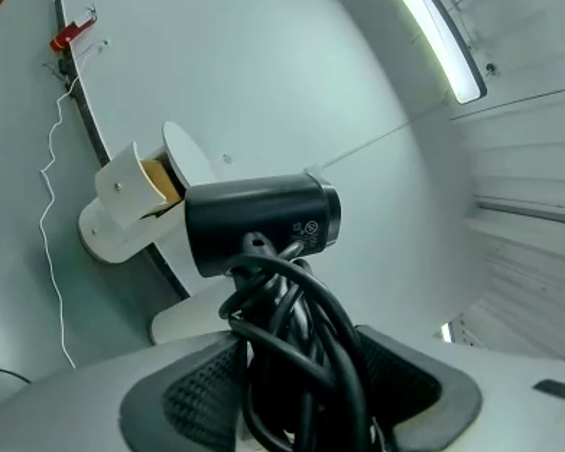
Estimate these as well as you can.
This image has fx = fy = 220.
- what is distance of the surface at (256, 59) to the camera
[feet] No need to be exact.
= 4
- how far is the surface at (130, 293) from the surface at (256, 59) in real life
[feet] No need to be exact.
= 6
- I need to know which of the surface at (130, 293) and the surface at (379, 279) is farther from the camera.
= surface at (379, 279)
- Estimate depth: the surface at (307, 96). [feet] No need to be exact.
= 4
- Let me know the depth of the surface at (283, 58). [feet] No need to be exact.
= 4
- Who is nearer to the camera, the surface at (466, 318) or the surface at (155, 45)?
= surface at (155, 45)
